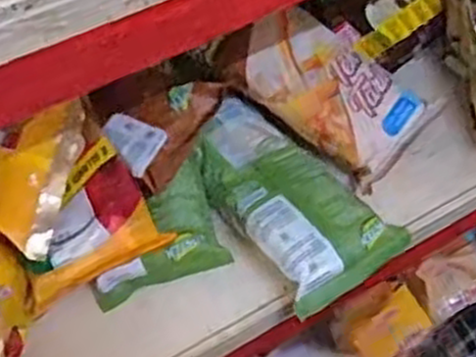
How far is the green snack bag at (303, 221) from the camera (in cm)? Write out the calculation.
Opposite edges: (220, 103), (360, 284)
True span ≈ 20.6 cm
Apparent span = sqrt((360 - 220)^2 + (284 - 103)^2) = 229 px
Focal length ≈ 780 px
Depth = focal length * true span / apparent span = 780 * 20.6 / 229 = 70.2 cm
